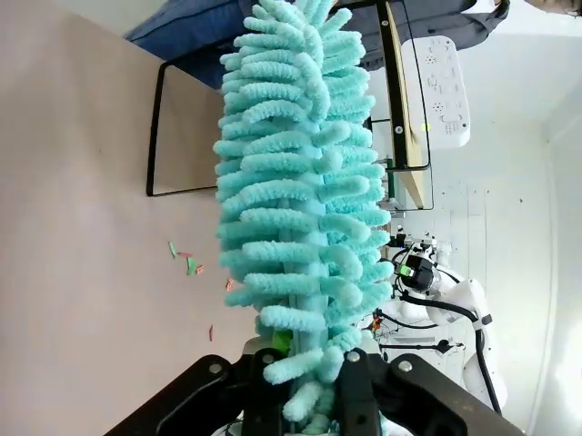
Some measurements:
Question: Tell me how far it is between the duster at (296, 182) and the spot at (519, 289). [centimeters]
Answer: 367.5 centimeters

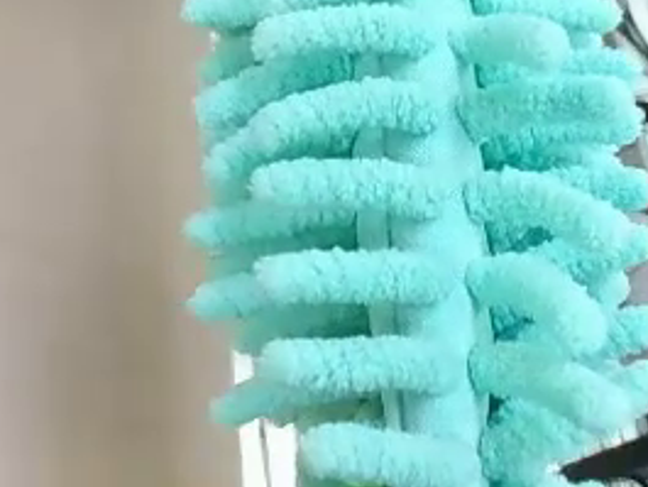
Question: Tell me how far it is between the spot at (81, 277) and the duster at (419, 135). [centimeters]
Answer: 44.2 centimeters

